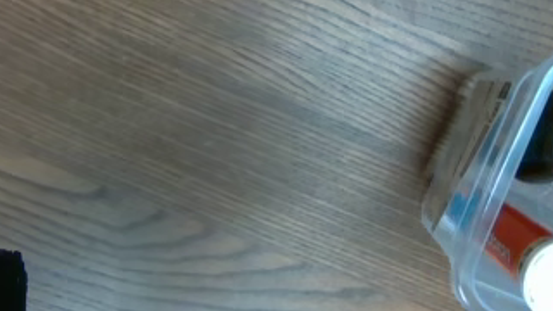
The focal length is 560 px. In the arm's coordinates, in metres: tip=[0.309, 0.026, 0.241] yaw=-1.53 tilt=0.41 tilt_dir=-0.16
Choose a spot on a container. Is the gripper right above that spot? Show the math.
Container: at (474, 185)
Spot straight below the gripper: (252, 118)
Offset right in the image ≈ 0.107 m
Offset up in the image ≈ -0.024 m
Image right, in the arm's axes = (cos(yaw), sin(yaw)) = (cos(-1.53), sin(-1.53)) = (0.041, -0.999)
Image up, in the arm's axes = (-sin(yaw), cos(yaw)) = (0.999, 0.041)
Move = offset right × image right + offset up × image up = 0.107 × (0.041, -0.999) + (-0.024) × (0.999, 0.041) = (-0.020, -0.108) m
Goal = tip + move = (0.309, 0.026) + (-0.020, -0.108) = (0.289, -0.082) m
Distance to move = √((-0.020)² + (-0.108)²) = 0.110 m
Lined up (within 0.02 m)? 0.110 ≥ 0.02, so no
